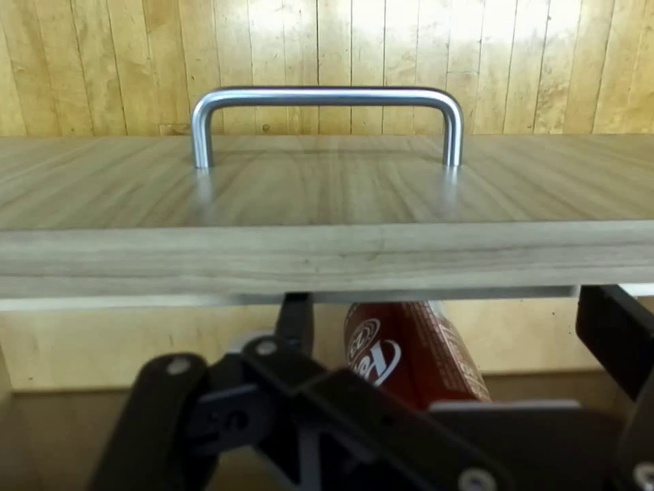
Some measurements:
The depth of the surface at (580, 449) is eighty-five millimetres.
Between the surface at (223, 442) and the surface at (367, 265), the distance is sixty-one millimetres.
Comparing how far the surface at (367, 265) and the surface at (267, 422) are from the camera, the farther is the surface at (367, 265).
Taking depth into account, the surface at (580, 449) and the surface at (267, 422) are sixty-eight millimetres apart.
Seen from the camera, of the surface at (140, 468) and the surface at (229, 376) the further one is the surface at (229, 376).
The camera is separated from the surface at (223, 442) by one hundred eighteen millimetres.
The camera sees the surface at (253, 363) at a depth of one hundred eleven millimetres.
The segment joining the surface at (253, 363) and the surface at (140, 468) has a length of thirty-three millimetres.
